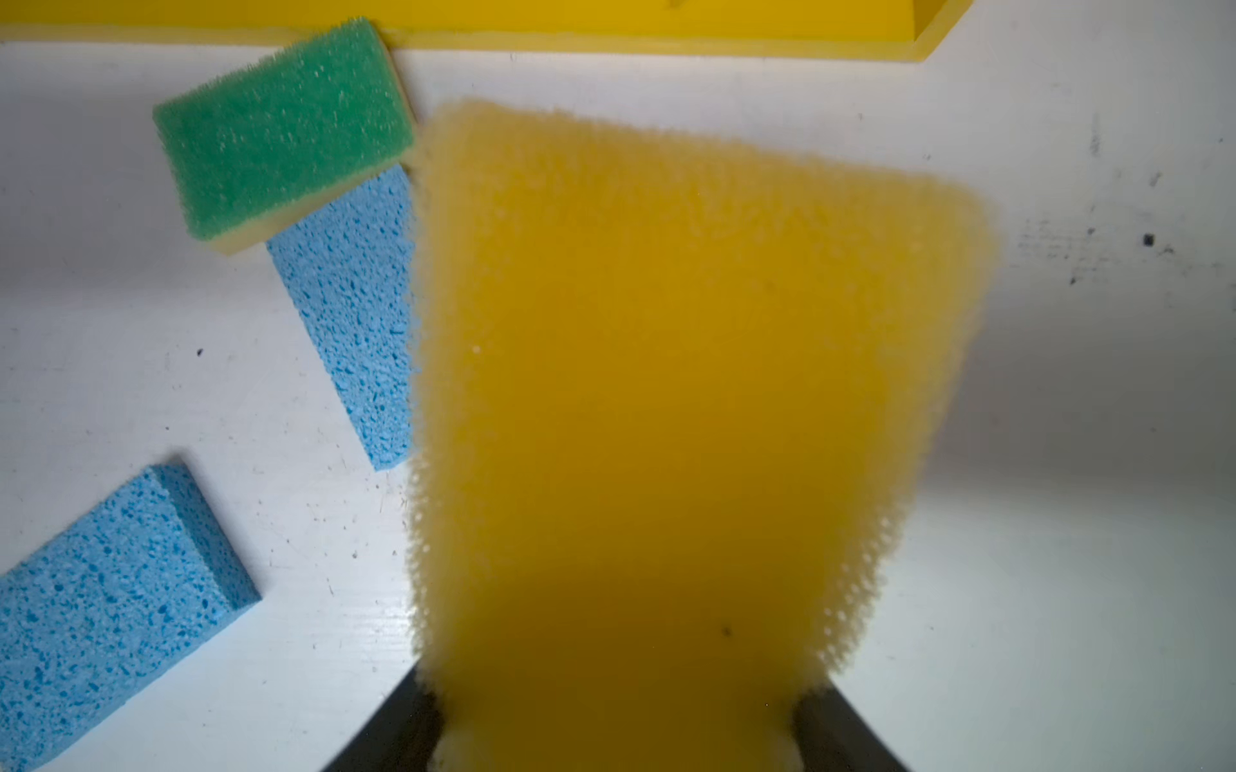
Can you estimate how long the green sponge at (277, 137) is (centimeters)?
My estimate is 11.5 centimetres.
